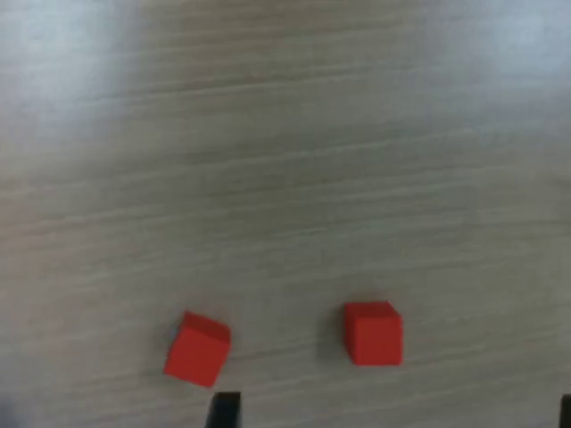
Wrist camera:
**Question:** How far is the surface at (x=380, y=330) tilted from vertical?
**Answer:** 86°

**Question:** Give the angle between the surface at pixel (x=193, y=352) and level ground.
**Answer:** 7°

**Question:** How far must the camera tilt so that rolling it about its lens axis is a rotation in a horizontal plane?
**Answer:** 11°

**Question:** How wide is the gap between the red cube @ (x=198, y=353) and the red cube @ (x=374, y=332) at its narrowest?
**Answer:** 61 mm

